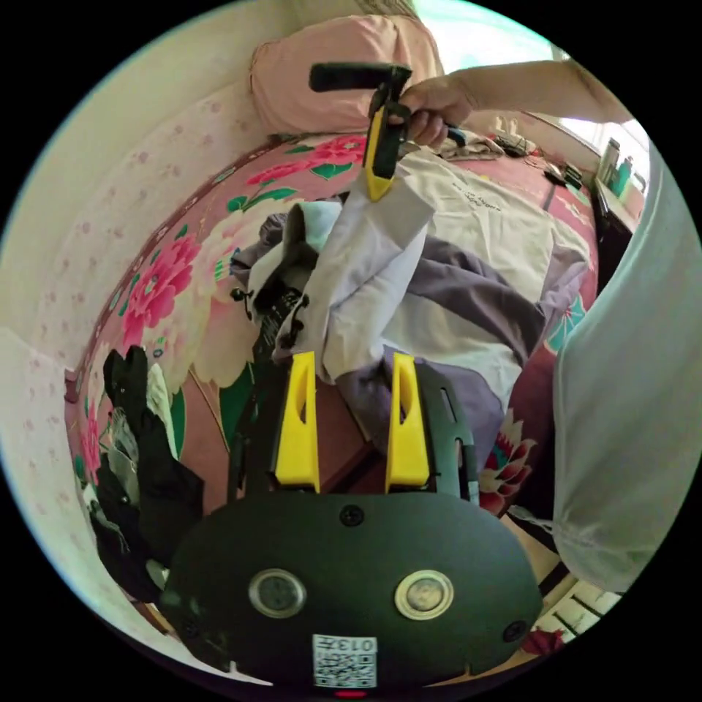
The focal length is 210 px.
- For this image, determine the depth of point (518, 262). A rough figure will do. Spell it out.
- twelve inches
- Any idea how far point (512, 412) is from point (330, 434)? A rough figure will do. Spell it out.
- eleven inches
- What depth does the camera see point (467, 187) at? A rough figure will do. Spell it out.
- sixteen inches
